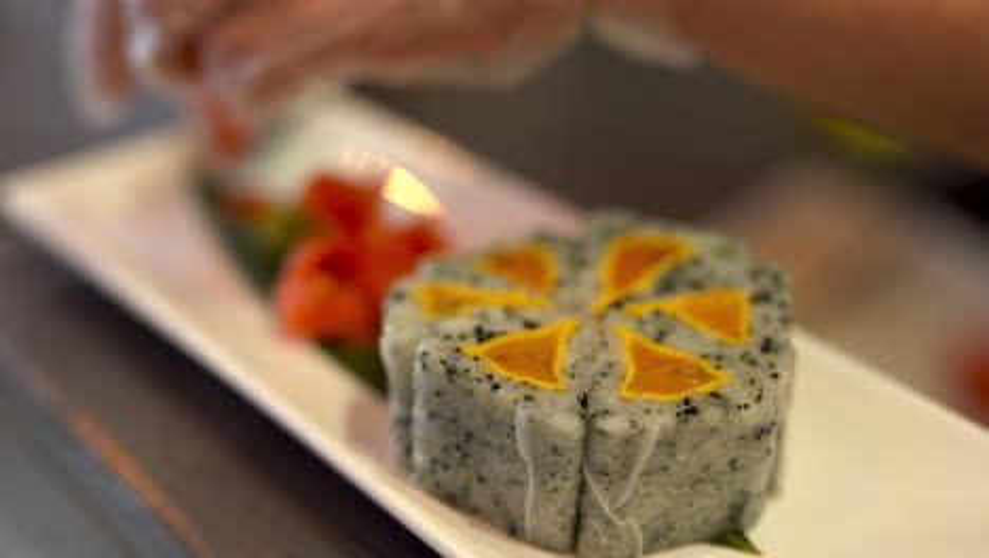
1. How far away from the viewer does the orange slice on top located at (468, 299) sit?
Close to 34.7 cm.
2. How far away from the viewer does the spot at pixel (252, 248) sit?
Close to 43.1 cm.
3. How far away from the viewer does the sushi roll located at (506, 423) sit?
Close to 32.0 cm.
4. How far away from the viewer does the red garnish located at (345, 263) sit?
Close to 40.0 cm.
